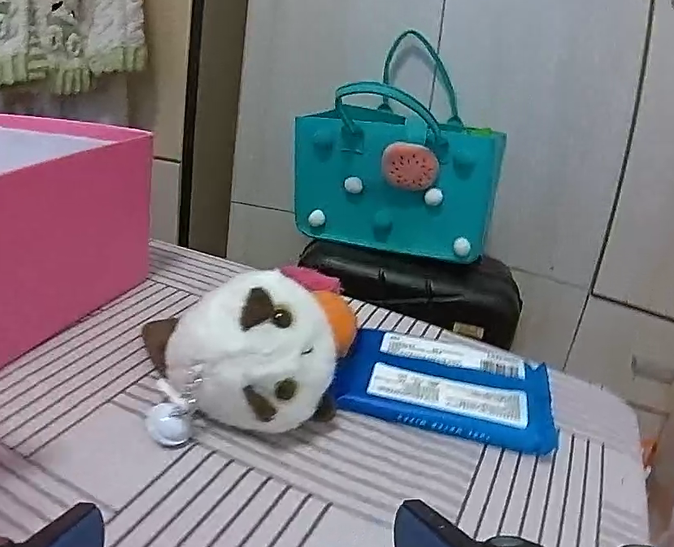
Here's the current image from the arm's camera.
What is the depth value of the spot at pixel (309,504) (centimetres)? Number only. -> 25.3
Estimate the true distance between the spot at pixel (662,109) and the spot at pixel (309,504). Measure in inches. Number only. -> 38.4
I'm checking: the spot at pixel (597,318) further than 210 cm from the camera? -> no
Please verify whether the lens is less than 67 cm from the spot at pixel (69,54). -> no
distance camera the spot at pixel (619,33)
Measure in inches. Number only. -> 35.7
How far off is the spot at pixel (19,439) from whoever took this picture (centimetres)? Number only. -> 25.3
